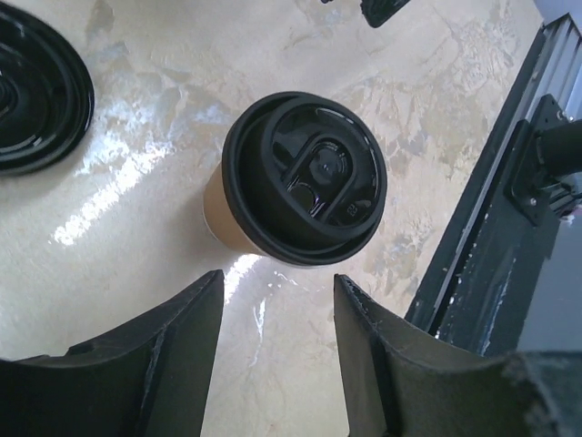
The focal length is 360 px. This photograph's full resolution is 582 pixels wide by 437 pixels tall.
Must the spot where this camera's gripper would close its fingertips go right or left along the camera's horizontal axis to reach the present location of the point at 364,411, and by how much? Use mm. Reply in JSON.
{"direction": "right", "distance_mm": 24}

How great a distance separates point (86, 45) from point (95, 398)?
0.795 feet

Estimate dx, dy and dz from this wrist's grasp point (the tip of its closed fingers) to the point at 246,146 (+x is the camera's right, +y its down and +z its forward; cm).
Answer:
(-1.4, -5.8, 1.0)

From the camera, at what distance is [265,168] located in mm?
148

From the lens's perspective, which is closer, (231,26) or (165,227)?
(165,227)

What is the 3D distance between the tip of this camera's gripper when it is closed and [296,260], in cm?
1.6

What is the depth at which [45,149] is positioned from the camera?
0.571 ft

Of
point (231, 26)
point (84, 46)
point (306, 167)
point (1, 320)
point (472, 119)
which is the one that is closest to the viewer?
point (306, 167)

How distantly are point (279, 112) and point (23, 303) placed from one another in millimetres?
172

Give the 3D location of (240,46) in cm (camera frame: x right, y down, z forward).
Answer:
(-4.4, -13.7, 27.7)

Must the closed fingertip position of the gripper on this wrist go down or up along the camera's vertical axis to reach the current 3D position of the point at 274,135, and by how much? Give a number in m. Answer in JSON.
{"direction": "up", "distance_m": 0.062}

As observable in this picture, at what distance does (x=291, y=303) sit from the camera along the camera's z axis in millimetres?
269

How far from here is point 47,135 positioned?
17.7cm

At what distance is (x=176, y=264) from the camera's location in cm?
23.2

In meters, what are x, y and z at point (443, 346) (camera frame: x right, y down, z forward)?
(0.031, 0.027, 0.076)

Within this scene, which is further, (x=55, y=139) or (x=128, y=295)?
(x=128, y=295)

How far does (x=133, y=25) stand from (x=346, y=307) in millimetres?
240

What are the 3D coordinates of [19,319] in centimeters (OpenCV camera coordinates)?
(-14.9, 5.2, 18.9)

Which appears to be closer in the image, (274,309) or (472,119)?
(274,309)

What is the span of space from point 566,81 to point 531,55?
8.6 centimetres

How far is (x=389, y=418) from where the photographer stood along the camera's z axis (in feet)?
0.211

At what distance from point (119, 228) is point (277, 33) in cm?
20.3

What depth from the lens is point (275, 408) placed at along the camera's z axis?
0.826 feet

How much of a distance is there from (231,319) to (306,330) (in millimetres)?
61

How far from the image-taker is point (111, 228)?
0.216 metres

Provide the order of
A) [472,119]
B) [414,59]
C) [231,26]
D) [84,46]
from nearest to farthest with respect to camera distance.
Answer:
1. [84,46]
2. [231,26]
3. [414,59]
4. [472,119]

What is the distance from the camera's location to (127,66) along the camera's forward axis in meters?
0.233
